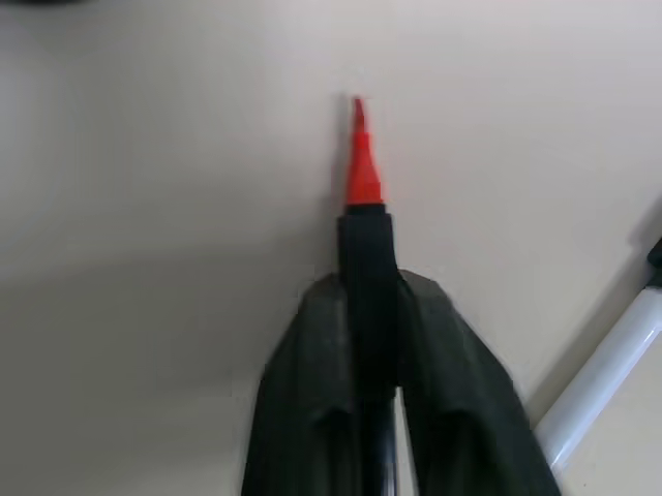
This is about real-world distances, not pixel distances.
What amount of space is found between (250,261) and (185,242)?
1.6 centimetres

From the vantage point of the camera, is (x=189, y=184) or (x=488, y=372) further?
(x=189, y=184)

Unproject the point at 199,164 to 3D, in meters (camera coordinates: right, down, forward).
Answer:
(-0.032, -0.021, 0.099)

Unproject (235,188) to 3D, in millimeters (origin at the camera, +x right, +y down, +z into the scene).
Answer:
(-24, -15, 100)

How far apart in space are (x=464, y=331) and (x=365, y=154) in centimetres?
5.0

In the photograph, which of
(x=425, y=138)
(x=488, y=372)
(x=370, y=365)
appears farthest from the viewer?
(x=425, y=138)

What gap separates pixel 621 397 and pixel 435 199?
0.081 metres

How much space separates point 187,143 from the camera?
99 millimetres

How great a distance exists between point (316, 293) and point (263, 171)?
3.8cm

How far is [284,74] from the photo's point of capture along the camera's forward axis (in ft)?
0.338

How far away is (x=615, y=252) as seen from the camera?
0.120 meters

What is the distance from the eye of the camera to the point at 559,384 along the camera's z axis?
115 millimetres

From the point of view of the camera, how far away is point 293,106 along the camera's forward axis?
0.338 ft

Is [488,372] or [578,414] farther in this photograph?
[578,414]

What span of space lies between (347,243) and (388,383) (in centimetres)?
3.1

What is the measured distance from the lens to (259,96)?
10.2 centimetres

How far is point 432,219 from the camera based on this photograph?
0.106 metres

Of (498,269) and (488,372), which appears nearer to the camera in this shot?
(488,372)

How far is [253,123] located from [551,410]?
4.38 inches

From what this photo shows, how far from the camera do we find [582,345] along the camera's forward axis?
0.384ft

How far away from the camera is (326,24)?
0.105m

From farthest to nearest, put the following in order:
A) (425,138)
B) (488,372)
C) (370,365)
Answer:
1. (425,138)
2. (370,365)
3. (488,372)

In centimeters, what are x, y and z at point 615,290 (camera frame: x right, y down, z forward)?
(8.4, 1.2, 11.9)
